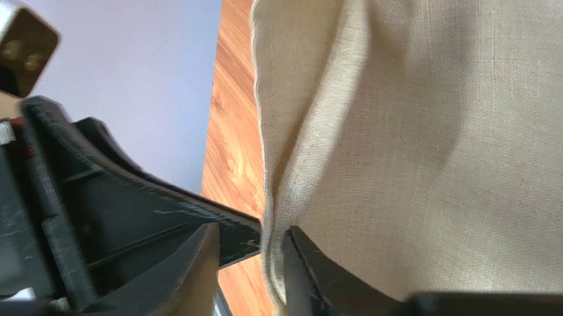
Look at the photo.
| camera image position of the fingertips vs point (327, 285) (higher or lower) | Higher |
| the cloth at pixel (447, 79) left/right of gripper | Right |
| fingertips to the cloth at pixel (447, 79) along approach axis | 4 centimetres |
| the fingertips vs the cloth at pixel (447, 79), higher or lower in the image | Lower |
